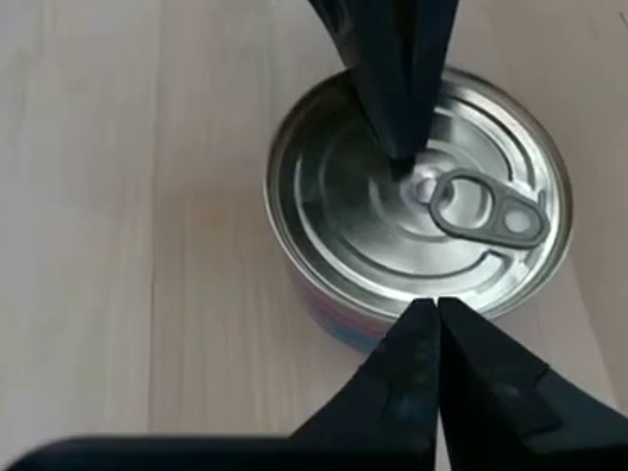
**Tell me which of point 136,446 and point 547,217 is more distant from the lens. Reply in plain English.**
Point 547,217.

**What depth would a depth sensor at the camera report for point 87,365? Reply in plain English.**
17.0 centimeters.

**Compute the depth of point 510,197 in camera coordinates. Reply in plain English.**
Maybe 14.6 centimeters.

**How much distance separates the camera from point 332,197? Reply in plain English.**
Maybe 14.8 centimeters.

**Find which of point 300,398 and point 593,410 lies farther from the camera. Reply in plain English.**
It would be point 300,398.

